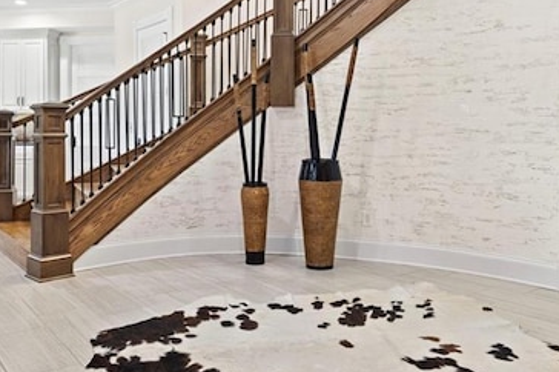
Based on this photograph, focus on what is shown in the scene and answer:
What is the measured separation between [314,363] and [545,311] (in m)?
1.54

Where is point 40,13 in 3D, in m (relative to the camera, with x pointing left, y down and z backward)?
(3.59, -2.60, -8.23)

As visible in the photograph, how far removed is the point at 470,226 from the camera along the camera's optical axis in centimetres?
409

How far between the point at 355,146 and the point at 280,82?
806 millimetres

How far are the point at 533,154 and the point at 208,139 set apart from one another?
2.41 meters

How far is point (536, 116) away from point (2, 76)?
7639mm

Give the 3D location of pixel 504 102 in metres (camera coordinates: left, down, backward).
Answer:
(-1.54, -0.58, -3.87)

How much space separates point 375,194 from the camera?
448cm

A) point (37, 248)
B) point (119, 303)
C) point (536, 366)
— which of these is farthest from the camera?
point (37, 248)

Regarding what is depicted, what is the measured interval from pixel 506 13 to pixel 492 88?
52 centimetres

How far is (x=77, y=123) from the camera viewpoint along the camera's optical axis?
795 centimetres

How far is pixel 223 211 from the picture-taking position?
4.75 metres

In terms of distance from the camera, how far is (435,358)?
2531mm

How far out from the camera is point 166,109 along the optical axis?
6.30 meters

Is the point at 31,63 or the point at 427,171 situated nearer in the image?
the point at 427,171

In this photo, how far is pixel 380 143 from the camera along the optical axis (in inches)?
174

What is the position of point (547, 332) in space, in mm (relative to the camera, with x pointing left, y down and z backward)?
(-1325, 718, -2903)

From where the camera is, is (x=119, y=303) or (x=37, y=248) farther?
(x=37, y=248)

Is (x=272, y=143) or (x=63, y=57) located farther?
(x=63, y=57)

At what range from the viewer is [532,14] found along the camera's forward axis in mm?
3710

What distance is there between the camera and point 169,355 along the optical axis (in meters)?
2.54

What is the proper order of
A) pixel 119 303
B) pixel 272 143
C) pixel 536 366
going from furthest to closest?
pixel 272 143 → pixel 119 303 → pixel 536 366

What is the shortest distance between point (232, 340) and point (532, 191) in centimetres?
228
